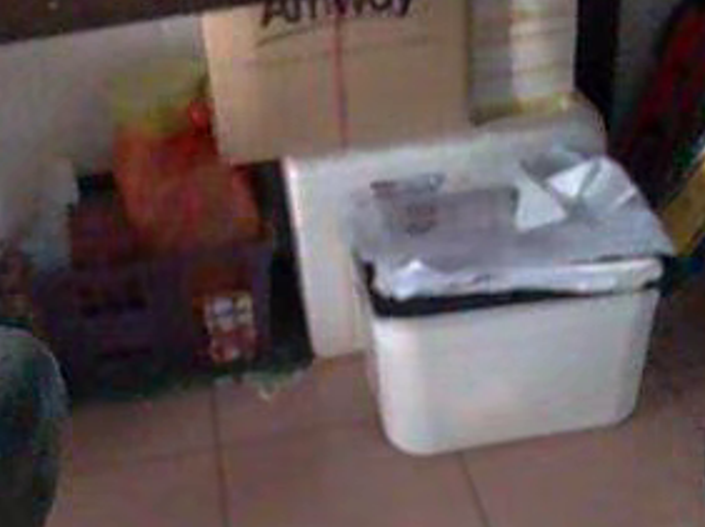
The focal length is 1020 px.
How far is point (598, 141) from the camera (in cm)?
112.1
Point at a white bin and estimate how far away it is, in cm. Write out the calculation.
Position in the image: (508, 373)
Endpoints: (368, 377), (649, 342)
Size in pixels = √((649 − 368)² + (377 − 342)²) = 283 px
Physical size ≈ 28.9 cm
Depth = focal length × physical size ÷ size in pixels = 1020 × 28.9 ÷ 283 = 104.2 cm
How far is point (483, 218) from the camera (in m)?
1.015
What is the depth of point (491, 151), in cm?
109.8
